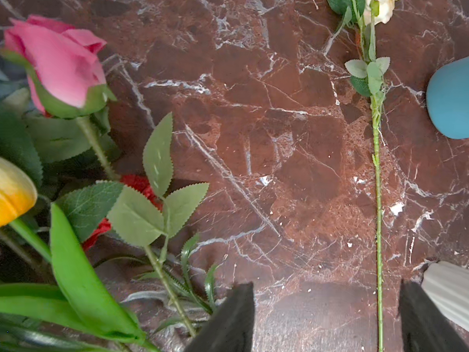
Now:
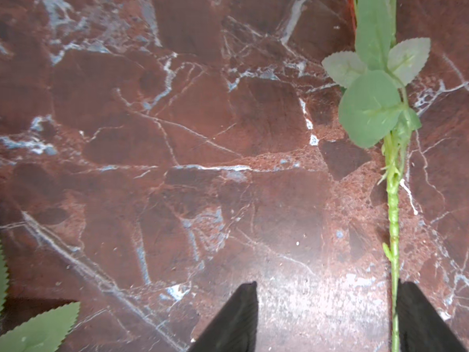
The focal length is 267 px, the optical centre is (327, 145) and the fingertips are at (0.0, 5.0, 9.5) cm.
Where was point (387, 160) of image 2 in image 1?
[374, 111]
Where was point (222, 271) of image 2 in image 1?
[290, 169]
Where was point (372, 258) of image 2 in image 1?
[365, 168]
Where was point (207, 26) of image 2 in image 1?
[291, 43]
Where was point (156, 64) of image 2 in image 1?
[266, 56]
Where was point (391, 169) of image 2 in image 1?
[376, 113]
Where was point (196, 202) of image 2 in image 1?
[279, 128]
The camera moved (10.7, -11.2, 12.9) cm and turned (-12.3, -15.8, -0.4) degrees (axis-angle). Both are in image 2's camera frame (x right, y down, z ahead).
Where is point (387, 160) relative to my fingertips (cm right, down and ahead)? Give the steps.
Match in image 1: (374, 111)
Lens distortion: small
With the camera's turn undone = (374, 111) rotated by (12.3, 15.8, 0.4) degrees = (462, 44)
Shift in y = 44 - 160 = -116 px
Pixels from centre = 44 - 145 = -101 px
Depth = (focal length · move down - pixels from centre · move ahead) / shift = (267 · (-11.2) - (-101) · 12.9) / (-116) = (-2990.4 - (-1302.9)) / (-116) = -1687.5 / (-116) = 14.5 cm
Right of the camera = (x - centre x) · depth / focal length = (387 - 327) · 14.5 / 267 = 3.3 cm
Down from the camera = (y - centre y) · depth / focal length = (160 - 145) · 14.5 / 267 = 0.8 cm
Offset = (right, down, depth) - fingertips = (3.3, 0.8, 14.5) - (0.0, 5.0, 9.5) = (3.3, -4.2, 5.0) cm
Between the fingers? no
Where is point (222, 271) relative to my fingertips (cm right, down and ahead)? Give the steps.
Match in image 1: (290, 169)
Lens distortion: small
With the camera's turn undone = (290, 169) rotated by (12.3, 15.8, 0.4) degrees = (364, 111)
Shift in y = 111 - 271 = -160 px
Pixels from centre = 111 - 145 = -34 px
Depth = (focal length · move down - pixels from centre · move ahead) / shift = (267 · (-11.2) - (-34) · 12.9) / (-160) = (-2990.4 - (-438.6)) / (-160) = -2551.8 / (-160) = 15.9 cm
Right of the camera ≈ -6.3 cm
Down from the camera ≈ 7.0 cm
Offset = (right, down, depth) - fingertips = (-6.3, 7.0, 15.9) - (0.0, 5.0, 9.5) = (-6.3, 2.0, 6.4) cm
Between the fingers? no
